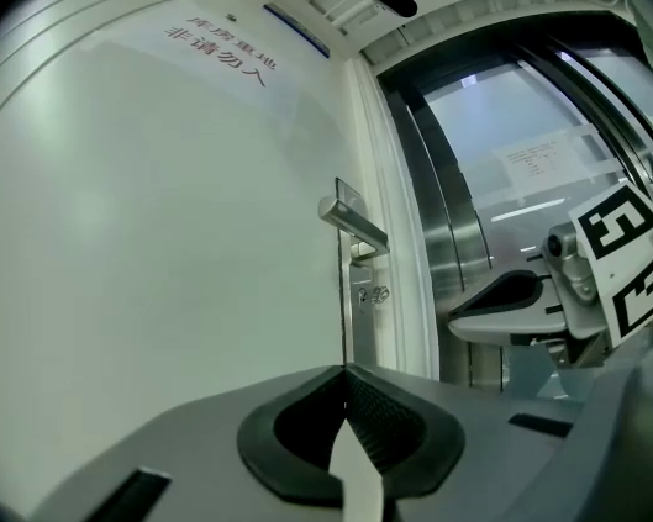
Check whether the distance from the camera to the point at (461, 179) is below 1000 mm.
Yes.

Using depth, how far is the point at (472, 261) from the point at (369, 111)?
57.9 cm.

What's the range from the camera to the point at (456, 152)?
63.6 cm.

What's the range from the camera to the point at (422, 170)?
62.1 cm.

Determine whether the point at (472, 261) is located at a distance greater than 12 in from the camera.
Yes.

